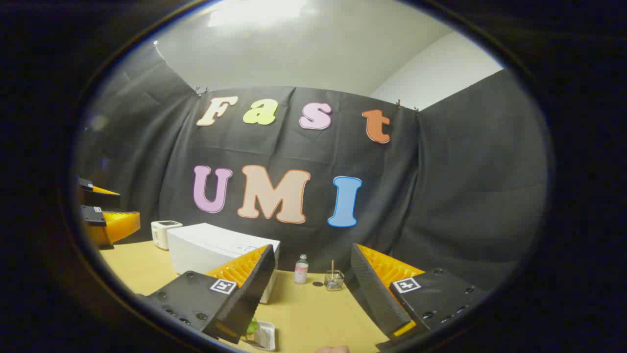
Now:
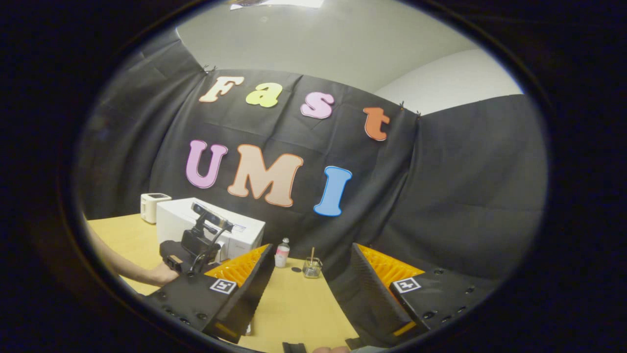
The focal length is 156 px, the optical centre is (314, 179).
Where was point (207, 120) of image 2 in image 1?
[208, 144]
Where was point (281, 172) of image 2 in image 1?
[290, 189]
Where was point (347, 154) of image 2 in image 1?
[353, 161]
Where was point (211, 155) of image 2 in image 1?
[216, 179]
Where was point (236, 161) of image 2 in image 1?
[242, 182]
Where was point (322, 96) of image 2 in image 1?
[319, 106]
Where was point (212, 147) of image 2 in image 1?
[217, 171]
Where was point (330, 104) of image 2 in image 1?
[328, 113]
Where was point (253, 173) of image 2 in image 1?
[261, 193]
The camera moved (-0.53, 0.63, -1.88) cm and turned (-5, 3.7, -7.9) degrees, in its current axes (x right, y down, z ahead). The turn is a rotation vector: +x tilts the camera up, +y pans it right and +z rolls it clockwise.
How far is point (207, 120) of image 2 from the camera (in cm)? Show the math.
In image 1: (208, 144)
Lens distortion: too large to triangulate
Depth ≈ 74.3 cm
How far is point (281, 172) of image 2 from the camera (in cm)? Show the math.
In image 1: (290, 189)
Lens distortion: small
Corrected for the turn = (290, 189) rotated by (5, -3.7, 7.9) degrees = (279, 171)
Shift in x = 279 − 281 = -2 px, too small to triangulate
Depth ≈ 80.1 cm
